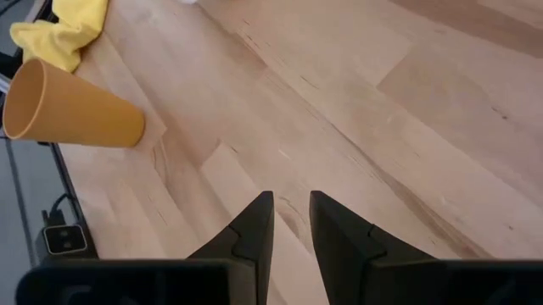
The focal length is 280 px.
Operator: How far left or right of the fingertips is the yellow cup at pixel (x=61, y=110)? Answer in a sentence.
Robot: To be in line with the yellow cup at pixel (x=61, y=110), the fingertips should slide 219 mm left.
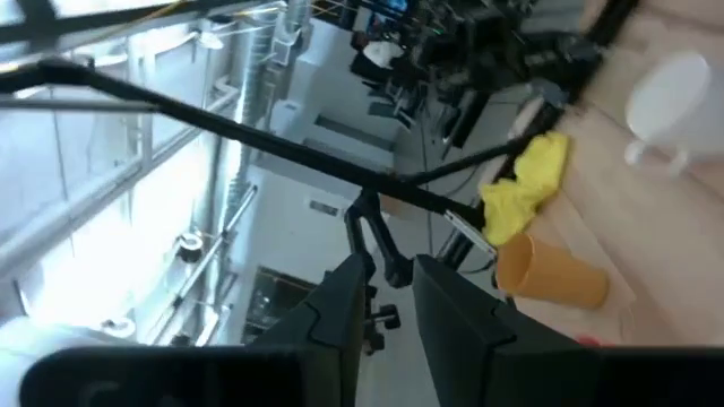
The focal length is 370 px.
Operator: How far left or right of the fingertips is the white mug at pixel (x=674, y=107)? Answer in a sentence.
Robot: To be in line with the white mug at pixel (x=674, y=107), the fingertips should slide 304 mm right.
